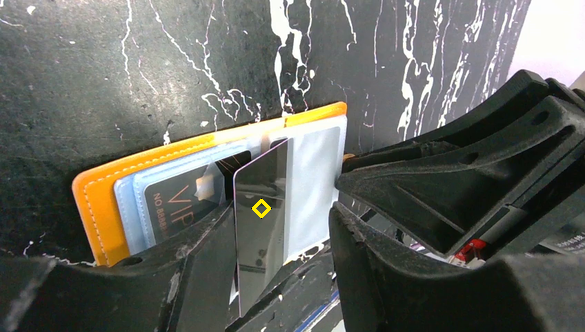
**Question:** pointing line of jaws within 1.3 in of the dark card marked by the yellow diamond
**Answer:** Yes

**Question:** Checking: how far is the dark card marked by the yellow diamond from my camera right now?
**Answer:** 6.1 in

